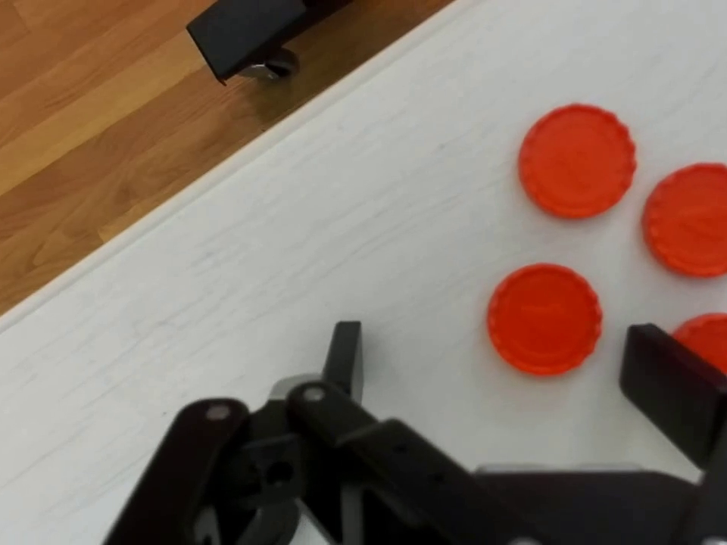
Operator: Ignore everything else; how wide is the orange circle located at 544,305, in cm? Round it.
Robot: 3 cm
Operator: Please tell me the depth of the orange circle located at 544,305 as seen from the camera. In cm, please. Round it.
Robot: 16 cm
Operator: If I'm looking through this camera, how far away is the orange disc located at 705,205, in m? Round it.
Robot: 0.15 m
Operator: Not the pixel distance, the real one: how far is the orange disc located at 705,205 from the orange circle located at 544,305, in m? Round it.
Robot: 0.05 m
